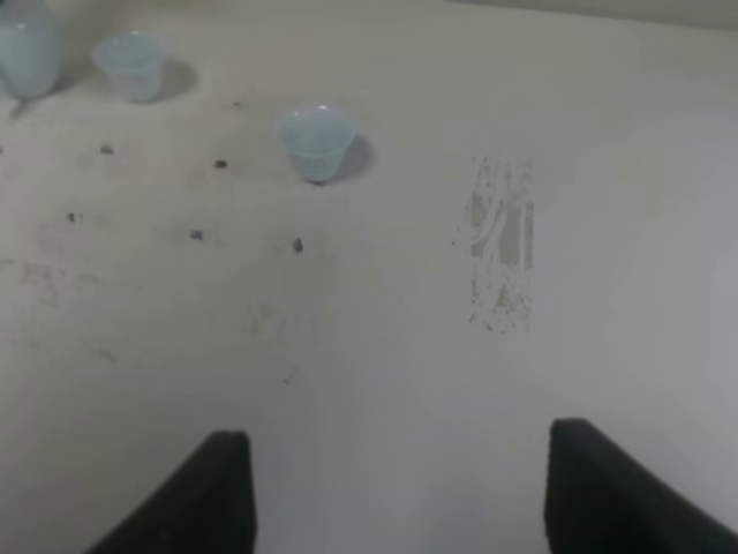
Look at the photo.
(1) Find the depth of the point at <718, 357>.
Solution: 0.438 metres from the camera.
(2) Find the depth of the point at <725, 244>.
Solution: 0.499 metres from the camera.
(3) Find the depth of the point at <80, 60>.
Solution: 0.637 metres from the camera.
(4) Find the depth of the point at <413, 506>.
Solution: 0.377 metres from the camera.
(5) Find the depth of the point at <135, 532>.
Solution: 0.108 metres from the camera.
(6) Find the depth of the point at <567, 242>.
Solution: 0.499 metres from the camera.
